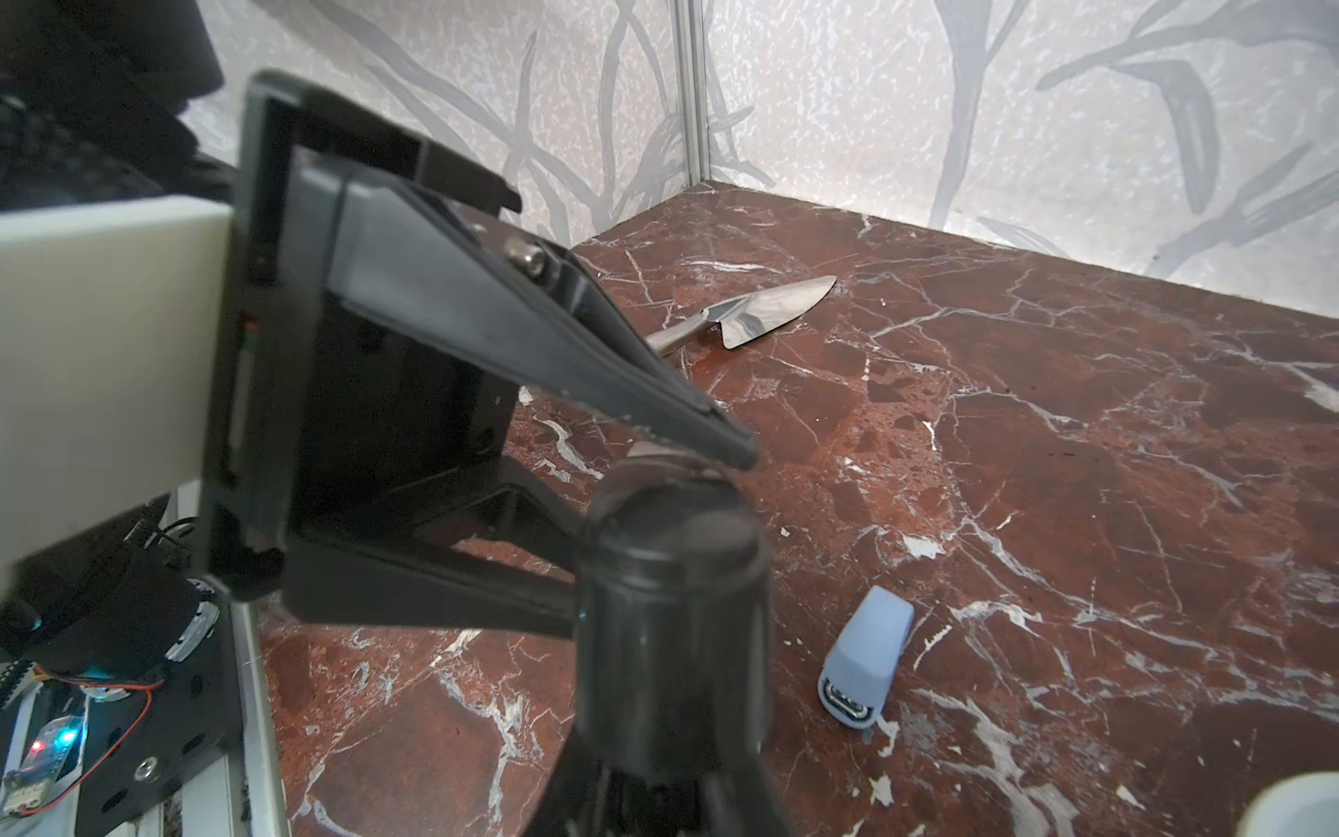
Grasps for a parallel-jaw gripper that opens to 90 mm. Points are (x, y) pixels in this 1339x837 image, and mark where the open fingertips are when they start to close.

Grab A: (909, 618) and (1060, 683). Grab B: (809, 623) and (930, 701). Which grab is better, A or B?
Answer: B

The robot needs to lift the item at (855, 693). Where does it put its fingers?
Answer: [[822, 629], [916, 692]]

